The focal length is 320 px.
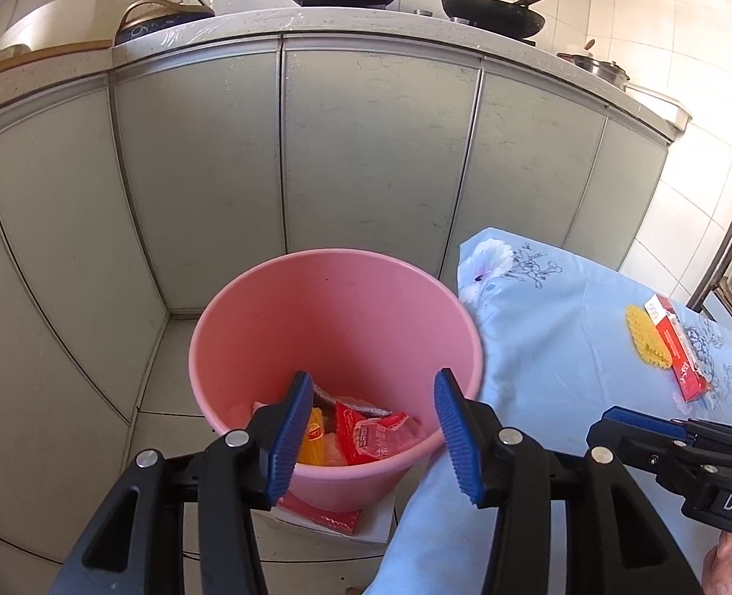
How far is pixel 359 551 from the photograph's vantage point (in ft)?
1.499

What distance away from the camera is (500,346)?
0.236 m

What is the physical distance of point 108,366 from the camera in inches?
19.23

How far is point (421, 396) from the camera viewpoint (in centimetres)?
32.7

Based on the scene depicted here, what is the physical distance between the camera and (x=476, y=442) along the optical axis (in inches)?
3.00

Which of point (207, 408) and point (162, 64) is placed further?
point (162, 64)

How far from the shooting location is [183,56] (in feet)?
1.302

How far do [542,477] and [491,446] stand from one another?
0.060 feet

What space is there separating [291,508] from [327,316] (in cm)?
24.6

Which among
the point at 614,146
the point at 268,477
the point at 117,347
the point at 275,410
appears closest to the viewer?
the point at 268,477

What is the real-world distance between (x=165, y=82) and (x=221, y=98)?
135 mm

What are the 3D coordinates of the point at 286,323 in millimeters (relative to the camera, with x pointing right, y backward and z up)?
(-85, -333, -28)

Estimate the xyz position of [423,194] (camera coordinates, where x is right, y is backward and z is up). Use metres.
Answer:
(0.127, -0.679, 0.230)

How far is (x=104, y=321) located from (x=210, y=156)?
0.403 meters

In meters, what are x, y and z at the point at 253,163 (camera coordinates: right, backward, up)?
(-0.229, -0.580, 0.272)

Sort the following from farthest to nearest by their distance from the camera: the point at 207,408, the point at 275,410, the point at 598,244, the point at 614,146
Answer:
the point at 598,244, the point at 614,146, the point at 207,408, the point at 275,410

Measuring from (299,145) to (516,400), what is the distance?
578 mm

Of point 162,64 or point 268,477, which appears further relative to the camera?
point 162,64

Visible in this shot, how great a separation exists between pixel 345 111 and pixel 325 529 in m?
0.683

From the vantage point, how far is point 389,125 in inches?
22.37

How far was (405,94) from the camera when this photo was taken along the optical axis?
0.526 meters

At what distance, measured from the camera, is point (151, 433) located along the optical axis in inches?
22.61

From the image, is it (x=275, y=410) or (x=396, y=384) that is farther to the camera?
(x=396, y=384)
